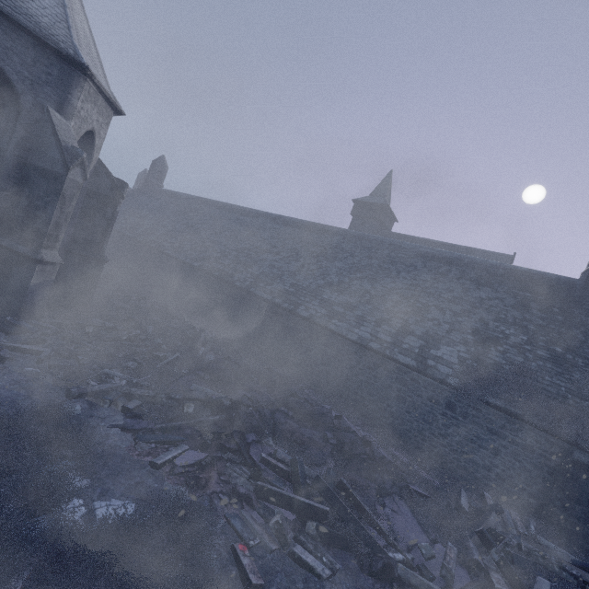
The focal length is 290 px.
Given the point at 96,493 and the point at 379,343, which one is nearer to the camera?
the point at 96,493

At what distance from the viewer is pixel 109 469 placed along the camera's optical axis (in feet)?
16.6

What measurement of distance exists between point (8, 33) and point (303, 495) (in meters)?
12.2

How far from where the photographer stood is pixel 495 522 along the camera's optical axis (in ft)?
22.9

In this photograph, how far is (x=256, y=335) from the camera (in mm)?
15492

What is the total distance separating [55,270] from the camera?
8.41 m

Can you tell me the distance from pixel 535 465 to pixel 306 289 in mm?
10906

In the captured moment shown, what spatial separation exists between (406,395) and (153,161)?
129 feet

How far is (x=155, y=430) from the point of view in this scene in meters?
6.39

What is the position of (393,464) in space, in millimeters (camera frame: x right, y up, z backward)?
(2607, -4475, -7762)

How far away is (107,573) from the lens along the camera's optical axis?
3.33 metres

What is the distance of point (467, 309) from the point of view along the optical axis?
13039 millimetres

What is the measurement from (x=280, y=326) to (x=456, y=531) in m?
9.95

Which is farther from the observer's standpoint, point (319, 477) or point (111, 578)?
point (319, 477)

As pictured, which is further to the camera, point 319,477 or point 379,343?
point 379,343

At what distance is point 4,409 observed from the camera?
5.43m

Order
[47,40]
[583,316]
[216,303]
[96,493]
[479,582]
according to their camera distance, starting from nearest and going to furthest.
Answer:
[96,493] → [479,582] → [47,40] → [583,316] → [216,303]

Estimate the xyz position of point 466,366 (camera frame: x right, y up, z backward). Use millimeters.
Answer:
(6079, -2559, -10430)

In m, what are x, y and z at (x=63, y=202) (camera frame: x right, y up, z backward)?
(-6.30, 2.49, -8.02)

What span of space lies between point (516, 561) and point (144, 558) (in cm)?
699

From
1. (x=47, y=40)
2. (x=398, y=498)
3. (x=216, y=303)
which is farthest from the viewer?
(x=216, y=303)

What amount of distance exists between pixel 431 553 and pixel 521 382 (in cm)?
671

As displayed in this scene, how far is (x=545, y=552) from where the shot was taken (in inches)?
269
